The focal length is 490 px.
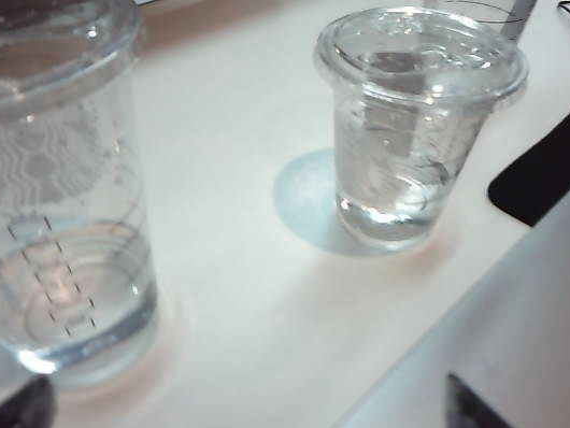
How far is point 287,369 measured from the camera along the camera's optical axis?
22.5 centimetres

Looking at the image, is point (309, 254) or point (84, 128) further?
point (309, 254)

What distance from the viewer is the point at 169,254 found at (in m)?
0.27

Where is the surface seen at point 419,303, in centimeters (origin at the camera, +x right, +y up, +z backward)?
(7.0, -4.6, -25.3)

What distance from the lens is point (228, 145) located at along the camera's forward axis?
1.141ft

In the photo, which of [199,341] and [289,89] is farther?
[289,89]

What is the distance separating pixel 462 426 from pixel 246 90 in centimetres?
35.2

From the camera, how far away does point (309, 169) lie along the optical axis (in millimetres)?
331

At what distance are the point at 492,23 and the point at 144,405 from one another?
0.32 meters

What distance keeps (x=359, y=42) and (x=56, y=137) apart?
0.14 metres

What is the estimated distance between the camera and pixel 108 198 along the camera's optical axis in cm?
17.1

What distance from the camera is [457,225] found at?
296 millimetres

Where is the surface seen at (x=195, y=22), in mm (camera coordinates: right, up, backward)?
(-92, 198, -499)

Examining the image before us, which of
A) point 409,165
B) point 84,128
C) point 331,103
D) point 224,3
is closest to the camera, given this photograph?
point 84,128

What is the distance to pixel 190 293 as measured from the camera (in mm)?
255

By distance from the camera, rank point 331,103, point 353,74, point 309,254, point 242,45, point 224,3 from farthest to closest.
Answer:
point 224,3 → point 242,45 → point 331,103 → point 309,254 → point 353,74

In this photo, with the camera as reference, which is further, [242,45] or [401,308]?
[242,45]

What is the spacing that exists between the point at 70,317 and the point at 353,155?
145mm

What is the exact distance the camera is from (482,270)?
0.27 metres

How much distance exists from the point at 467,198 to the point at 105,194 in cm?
23.1

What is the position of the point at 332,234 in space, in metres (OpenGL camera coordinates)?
(0.028, -0.012, -0.287)

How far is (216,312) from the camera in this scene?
246 millimetres

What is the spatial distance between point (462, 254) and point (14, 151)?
9.14 inches
